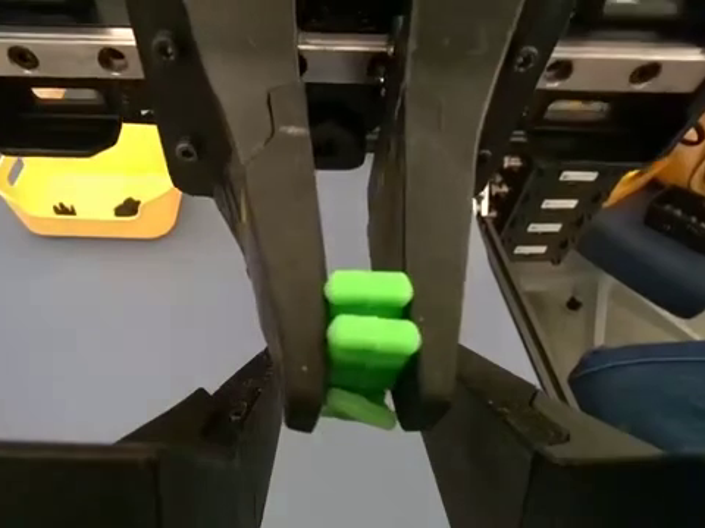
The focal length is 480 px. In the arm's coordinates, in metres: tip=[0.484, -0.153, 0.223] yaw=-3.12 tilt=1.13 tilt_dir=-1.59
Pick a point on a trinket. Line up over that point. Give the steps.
Trinket: at (369, 345)
Going straight down, the gripper lands at: (336, 352)
Offset right in the image ≈ -0.004 m
Offset up in the image ≈ -0.028 m
Image right, in the arm's axes = (cos(yaw), sin(yaw)) = (cos(-3.12), sin(-3.12)) = (-1.000, -0.022)
Image up, in the arm's axes = (-sin(yaw), cos(yaw)) = (0.022, -1.000)
Move = offset right × image right + offset up × image up = -0.004 × (-1.000, -0.022) + (-0.028) × (0.022, -1.000) = (0.003, 0.028) m
Target = tip + move = (0.484, -0.153) + (0.003, 0.028) = (0.487, -0.125) m
Length of the move = √(0.003² + 0.028²) = 0.028 m
Lined up before moving (within 0.02 m)? 0.028 ≥ 0.02, so no
